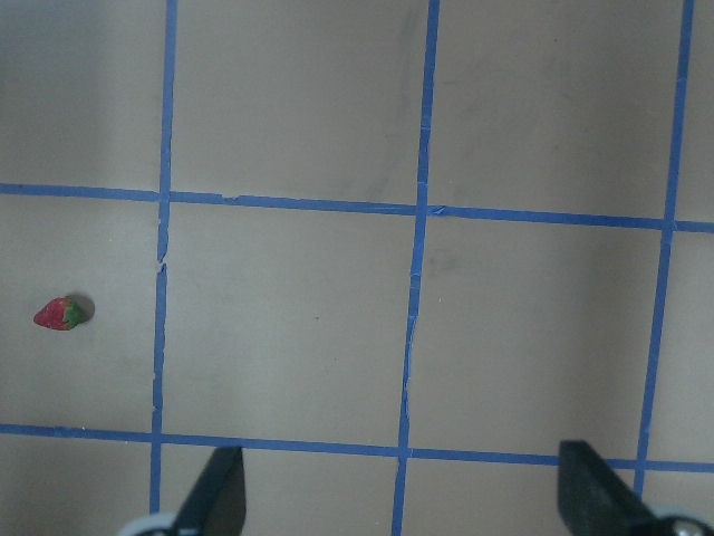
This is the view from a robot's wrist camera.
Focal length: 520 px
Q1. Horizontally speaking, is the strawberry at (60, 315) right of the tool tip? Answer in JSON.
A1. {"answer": false}

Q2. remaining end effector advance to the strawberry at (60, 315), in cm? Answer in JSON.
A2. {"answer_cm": 30.6}

